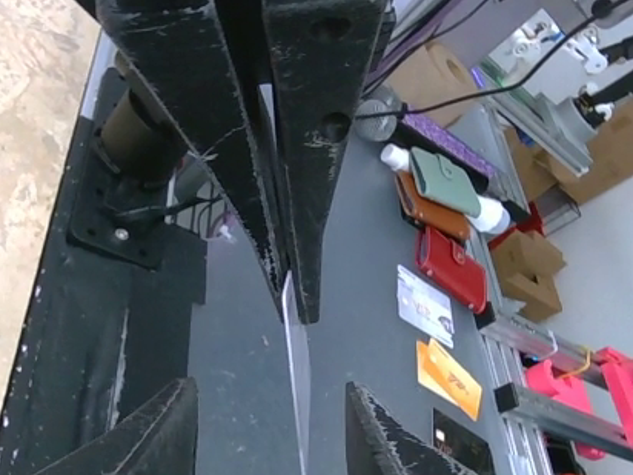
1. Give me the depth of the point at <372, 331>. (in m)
0.586 m from the camera.
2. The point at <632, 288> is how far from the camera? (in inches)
The point at <632, 288> sits about 97.6 in away.
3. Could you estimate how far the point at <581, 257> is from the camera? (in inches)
Somewhere near 105.9 in.
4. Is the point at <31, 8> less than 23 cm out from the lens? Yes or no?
No.
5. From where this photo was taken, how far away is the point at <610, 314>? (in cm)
249.0 cm.
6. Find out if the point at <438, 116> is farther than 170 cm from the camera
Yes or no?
No.
